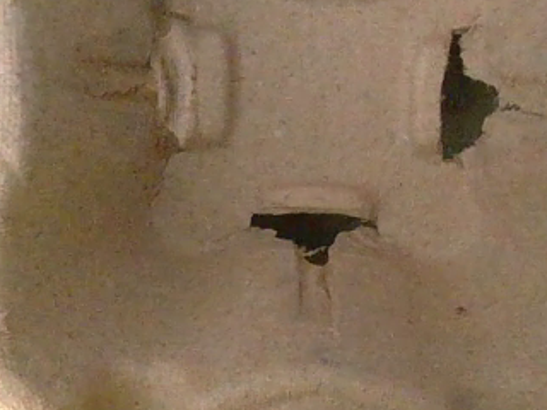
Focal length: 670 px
- closest to cam between pixel (x=245, y=361) and pixel (x=458, y=159)?
- Pixel (x=245, y=361), by the look of it.
- I want to know how far pixel (x=294, y=45) is from the camera. Measure in centimetres. Round it.
- Looks like 11 cm.
- Camera distance of the brown cup tray at (x=322, y=175) in centimetres? Round it.
- 11 cm, roughly.
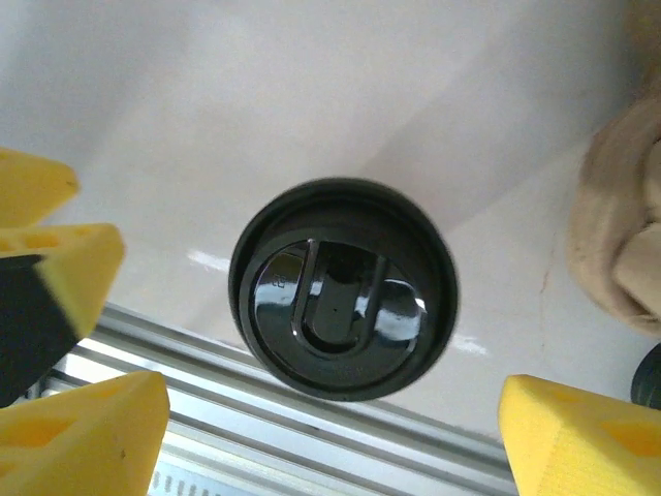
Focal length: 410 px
- closest to cam between pixel (x=344, y=346) and pixel (x=597, y=204)?
- Pixel (x=344, y=346), by the look of it.
- I want to know how far the takeout coffee at (x=343, y=287) is from the camera. Measure in centimetres. Round it.
- Looks like 14 cm.
- Camera distance of pixel (x=181, y=87) in centimetres? Round it.
- 25 cm, roughly.
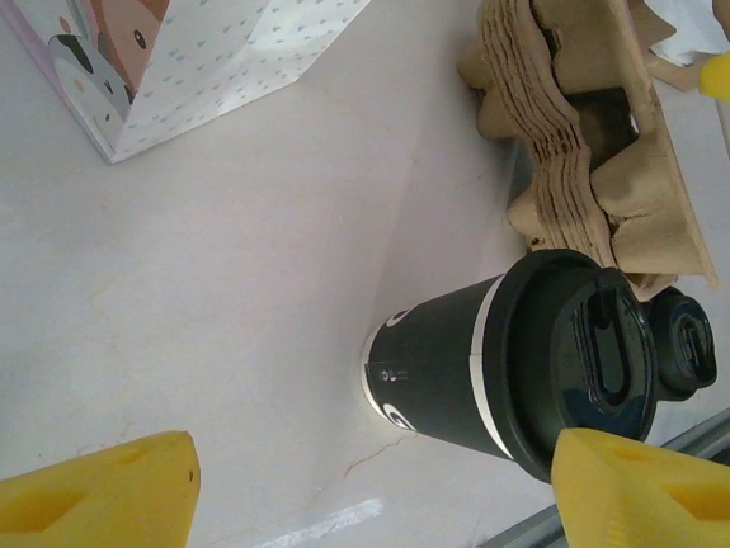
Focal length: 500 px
- closest to cam between pixel (x=654, y=235) and the coffee at (x=469, y=372)?
- The coffee at (x=469, y=372), by the look of it.
- I want to know how far pixel (x=422, y=204) is from the camera. Measure in centimetres. Round it.
- Looks like 31 cm.
- Camera distance of pixel (x=617, y=527) in centimetres? Round it.
- 7 cm, roughly.
